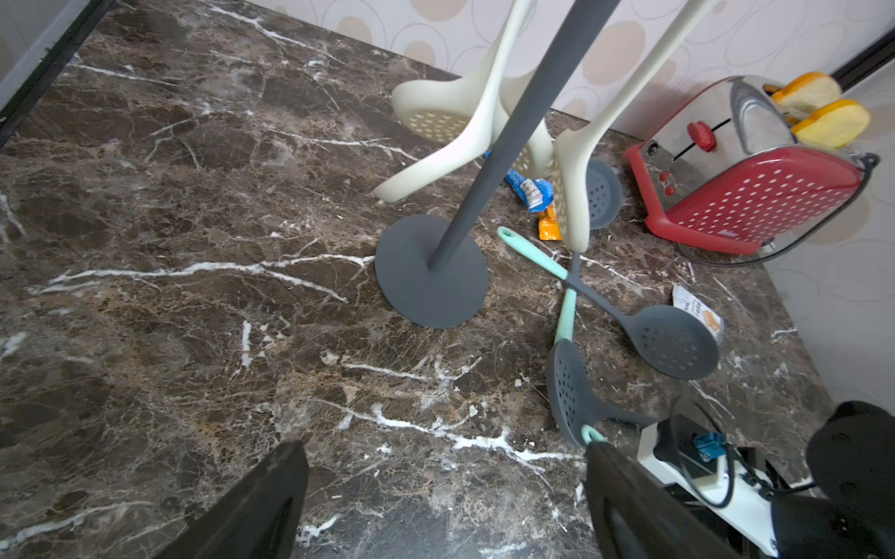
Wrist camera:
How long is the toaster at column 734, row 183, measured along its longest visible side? About 26.9 cm, I think.
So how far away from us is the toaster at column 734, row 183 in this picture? Its depth is about 43.4 cm.
